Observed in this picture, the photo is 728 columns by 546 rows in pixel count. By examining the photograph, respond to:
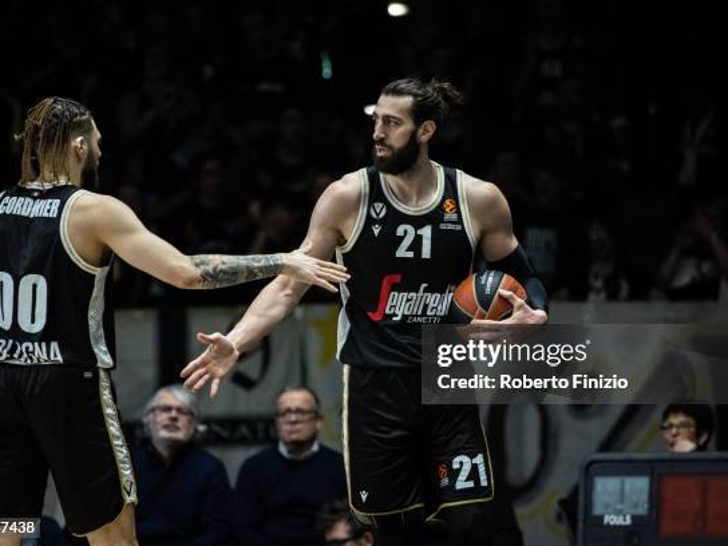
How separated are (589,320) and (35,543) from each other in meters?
5.87

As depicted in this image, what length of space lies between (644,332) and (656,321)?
11 centimetres

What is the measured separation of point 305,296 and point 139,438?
1990 millimetres

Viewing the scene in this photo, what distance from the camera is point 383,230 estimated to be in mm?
14719

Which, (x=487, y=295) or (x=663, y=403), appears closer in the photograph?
(x=487, y=295)

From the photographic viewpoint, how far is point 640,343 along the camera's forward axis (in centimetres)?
2038

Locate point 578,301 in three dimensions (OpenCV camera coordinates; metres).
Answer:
(1.45, 0.19, 20.79)

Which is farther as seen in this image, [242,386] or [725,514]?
[242,386]

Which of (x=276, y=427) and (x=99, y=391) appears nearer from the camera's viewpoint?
(x=99, y=391)

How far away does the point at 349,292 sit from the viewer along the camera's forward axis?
49.0 feet

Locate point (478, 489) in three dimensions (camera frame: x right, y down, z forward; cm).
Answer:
(54, 102, 1455)

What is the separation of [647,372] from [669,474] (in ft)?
19.5

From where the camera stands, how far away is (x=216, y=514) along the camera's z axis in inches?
731

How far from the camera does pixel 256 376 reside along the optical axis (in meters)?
20.6

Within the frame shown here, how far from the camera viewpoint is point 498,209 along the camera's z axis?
49.3ft

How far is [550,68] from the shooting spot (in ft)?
82.5

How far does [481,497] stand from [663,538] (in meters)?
0.88

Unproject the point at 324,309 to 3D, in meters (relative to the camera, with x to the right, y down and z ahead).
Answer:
(-0.26, 0.25, 20.59)

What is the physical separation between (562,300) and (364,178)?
5.98m

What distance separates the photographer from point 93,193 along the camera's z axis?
13.2 meters

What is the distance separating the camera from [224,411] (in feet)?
67.1
